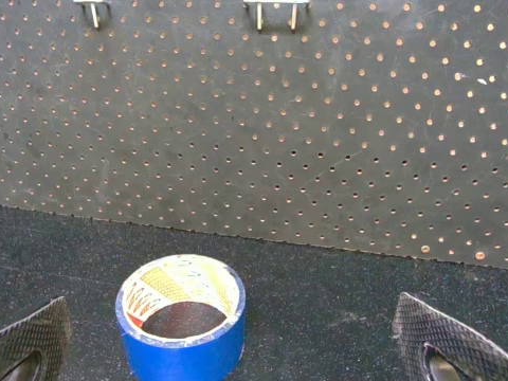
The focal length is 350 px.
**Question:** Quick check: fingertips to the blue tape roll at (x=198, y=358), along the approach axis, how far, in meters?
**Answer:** Something like 0.073 meters.

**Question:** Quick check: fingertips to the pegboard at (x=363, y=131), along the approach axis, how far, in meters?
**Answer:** Something like 0.235 meters.

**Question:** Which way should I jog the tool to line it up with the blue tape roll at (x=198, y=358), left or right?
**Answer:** Should be left.

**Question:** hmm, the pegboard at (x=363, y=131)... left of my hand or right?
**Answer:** Confirmed: right.

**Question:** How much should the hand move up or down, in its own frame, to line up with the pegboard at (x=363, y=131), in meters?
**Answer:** You'd move 0.026 meters down.

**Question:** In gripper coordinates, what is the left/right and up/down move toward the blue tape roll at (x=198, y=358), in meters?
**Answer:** Go 0.024 meters left and 0.126 meters down.

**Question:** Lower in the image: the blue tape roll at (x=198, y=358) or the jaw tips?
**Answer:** In the image, the blue tape roll at (x=198, y=358) appears lower than the jaw tips.

